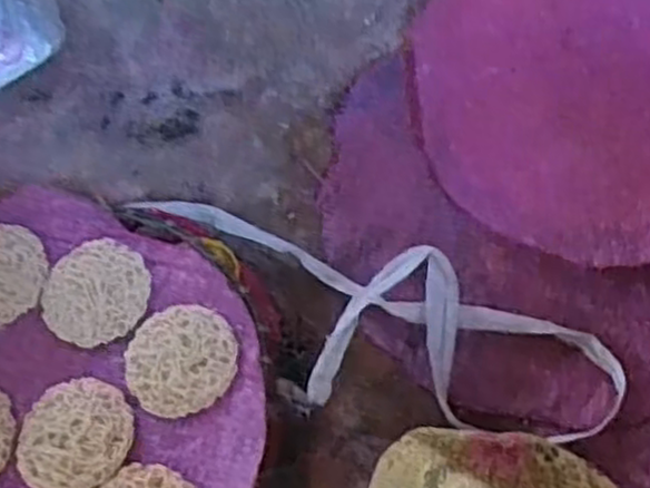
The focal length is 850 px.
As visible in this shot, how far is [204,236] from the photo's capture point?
644 millimetres

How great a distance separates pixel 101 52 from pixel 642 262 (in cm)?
49.3

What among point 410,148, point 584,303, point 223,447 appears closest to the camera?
point 223,447

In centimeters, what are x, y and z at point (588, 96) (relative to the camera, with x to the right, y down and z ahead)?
(21.2, -11.9, 67.2)

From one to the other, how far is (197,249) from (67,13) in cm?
28.9

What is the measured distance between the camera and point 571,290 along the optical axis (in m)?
0.619

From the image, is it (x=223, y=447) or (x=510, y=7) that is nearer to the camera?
(x=223, y=447)

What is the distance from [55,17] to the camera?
76.9 centimetres

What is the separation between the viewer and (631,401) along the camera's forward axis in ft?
1.902

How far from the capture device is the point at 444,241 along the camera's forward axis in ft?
2.122

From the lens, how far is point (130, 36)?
0.775m

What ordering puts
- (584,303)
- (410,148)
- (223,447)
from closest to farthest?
1. (223,447)
2. (584,303)
3. (410,148)

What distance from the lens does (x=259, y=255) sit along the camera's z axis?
0.653 m

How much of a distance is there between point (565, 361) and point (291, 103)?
0.315 meters

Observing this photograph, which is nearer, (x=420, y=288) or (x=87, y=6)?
(x=420, y=288)

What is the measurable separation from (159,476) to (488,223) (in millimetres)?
299

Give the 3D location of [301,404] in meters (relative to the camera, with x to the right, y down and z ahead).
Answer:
(-0.017, 0.113, 0.596)

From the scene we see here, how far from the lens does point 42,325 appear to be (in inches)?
24.15

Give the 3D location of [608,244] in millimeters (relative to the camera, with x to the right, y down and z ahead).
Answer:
(208, 0, 612)

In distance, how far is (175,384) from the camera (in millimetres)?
576

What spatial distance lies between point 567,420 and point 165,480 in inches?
10.64

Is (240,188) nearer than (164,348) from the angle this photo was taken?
No

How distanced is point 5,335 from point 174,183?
0.177 meters
